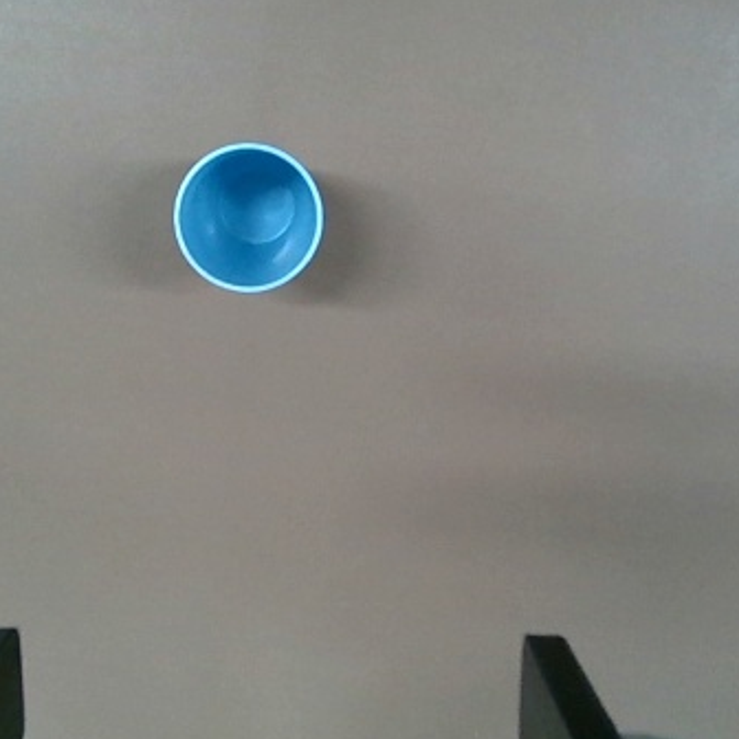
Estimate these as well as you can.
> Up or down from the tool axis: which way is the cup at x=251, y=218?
Up.
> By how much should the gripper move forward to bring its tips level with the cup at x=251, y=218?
16 in forward.
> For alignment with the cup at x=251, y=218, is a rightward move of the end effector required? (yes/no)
no
